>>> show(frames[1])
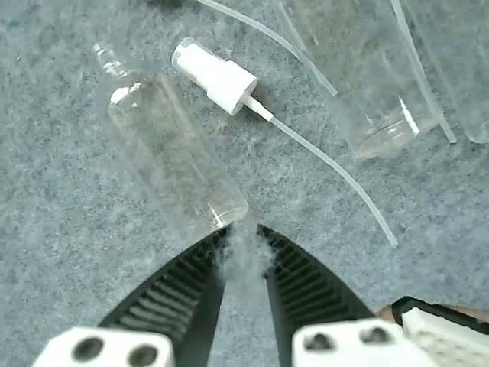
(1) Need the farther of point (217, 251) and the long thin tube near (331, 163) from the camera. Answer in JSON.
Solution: {"estimate": "long thin tube near (331, 163)"}
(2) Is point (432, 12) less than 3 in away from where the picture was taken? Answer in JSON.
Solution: {"estimate": false}
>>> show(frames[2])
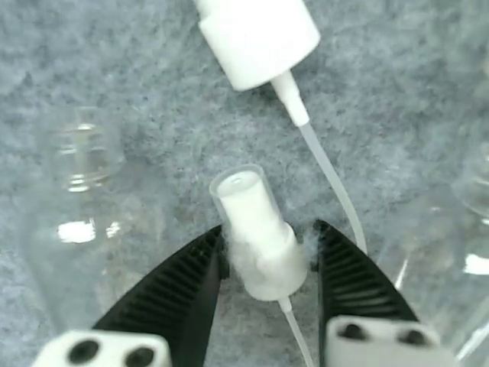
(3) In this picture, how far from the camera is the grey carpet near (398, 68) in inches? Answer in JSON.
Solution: {"estimate_in": 4}
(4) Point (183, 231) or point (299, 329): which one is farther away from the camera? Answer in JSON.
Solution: {"estimate": "point (299, 329)"}
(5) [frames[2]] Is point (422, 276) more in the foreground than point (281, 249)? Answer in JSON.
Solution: {"estimate": false}
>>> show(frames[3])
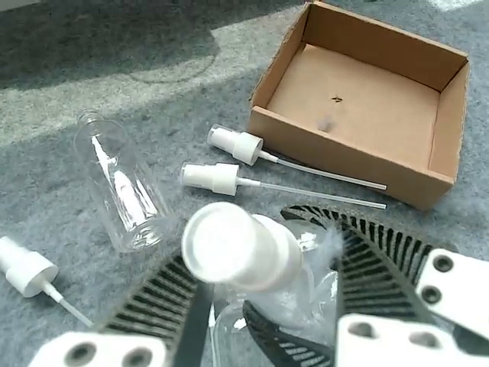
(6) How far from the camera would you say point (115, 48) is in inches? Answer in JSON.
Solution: {"estimate_in": 13}
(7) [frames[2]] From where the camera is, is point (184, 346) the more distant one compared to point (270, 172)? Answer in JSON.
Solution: {"estimate": false}
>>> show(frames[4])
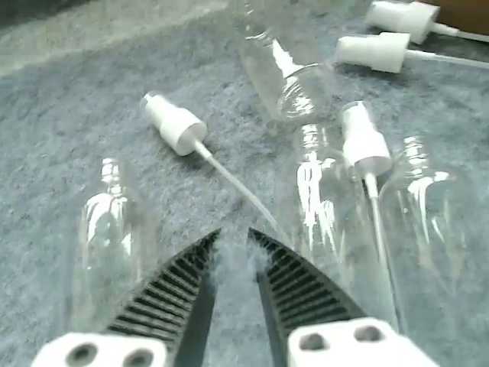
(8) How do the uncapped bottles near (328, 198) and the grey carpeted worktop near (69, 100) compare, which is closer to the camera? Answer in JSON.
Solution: {"estimate": "uncapped bottles"}
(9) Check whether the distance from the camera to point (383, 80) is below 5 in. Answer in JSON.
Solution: {"estimate": false}
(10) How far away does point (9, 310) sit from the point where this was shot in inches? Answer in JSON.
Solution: {"estimate_in": 7}
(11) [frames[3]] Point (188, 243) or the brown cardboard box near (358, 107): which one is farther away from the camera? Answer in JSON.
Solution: {"estimate": "brown cardboard box near (358, 107)"}
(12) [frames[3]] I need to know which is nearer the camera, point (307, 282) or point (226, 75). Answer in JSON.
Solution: {"estimate": "point (307, 282)"}
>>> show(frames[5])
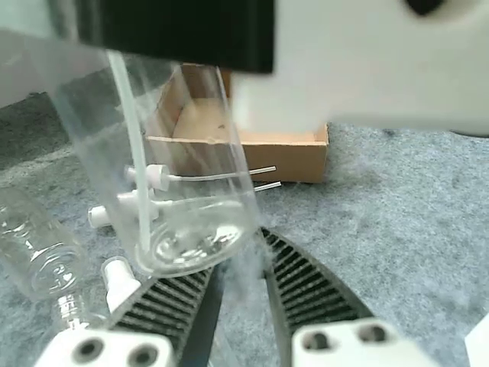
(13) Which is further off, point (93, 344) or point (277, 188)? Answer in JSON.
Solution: {"estimate": "point (277, 188)"}
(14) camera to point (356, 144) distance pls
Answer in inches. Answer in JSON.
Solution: {"estimate_in": 15}
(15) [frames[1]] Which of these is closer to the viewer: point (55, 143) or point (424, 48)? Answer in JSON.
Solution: {"estimate": "point (424, 48)"}
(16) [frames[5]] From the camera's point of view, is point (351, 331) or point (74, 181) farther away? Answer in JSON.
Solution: {"estimate": "point (74, 181)"}
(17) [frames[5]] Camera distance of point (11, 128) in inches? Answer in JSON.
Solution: {"estimate_in": 16}
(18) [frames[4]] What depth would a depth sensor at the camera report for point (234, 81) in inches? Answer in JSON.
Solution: {"estimate_in": 9}
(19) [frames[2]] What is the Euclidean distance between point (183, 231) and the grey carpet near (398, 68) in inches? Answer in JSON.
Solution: {"estimate_in": 3}
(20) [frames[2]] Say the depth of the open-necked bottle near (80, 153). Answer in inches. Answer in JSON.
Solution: {"estimate_in": 4}
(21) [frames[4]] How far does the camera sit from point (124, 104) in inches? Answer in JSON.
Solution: {"estimate_in": 9}
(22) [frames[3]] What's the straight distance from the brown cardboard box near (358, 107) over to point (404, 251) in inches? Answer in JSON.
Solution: {"estimate_in": 9}
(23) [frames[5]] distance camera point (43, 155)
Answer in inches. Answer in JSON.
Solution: {"estimate_in": 14}
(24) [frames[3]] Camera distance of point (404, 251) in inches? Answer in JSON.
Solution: {"estimate_in": 5}
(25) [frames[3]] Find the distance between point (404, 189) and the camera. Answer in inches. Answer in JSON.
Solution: {"estimate_in": 10}
